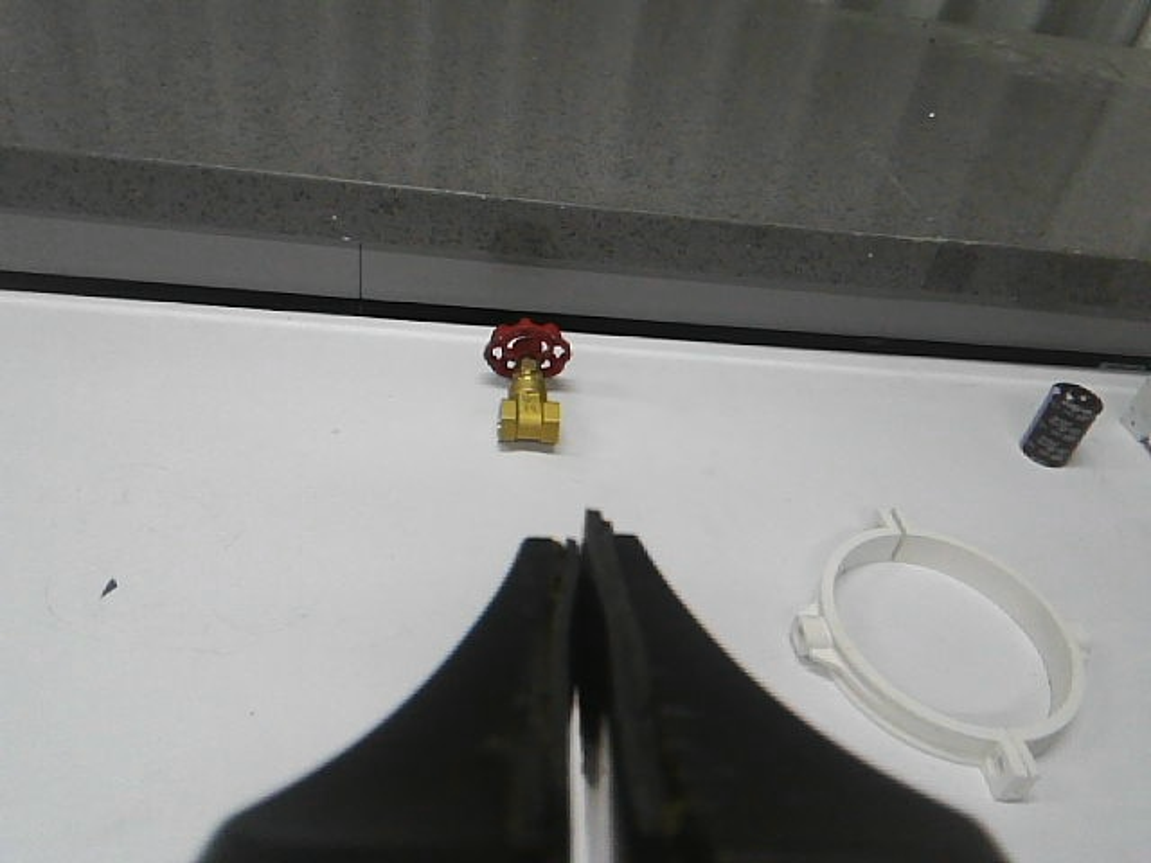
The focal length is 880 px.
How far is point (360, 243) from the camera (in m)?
0.56
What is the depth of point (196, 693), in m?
0.36
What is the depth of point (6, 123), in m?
0.52
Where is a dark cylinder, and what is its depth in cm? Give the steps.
Location: (1069, 409)
Edges: (1035, 461), (1084, 388)
Span in pixels = √((1084 − 1035)² + (461 − 388)²) = 88 px
True span ≈ 5.2 cm
Distance from the camera = focal length × true span ÷ span in pixels = 880 × 5.2 ÷ 88 = 52.0 cm
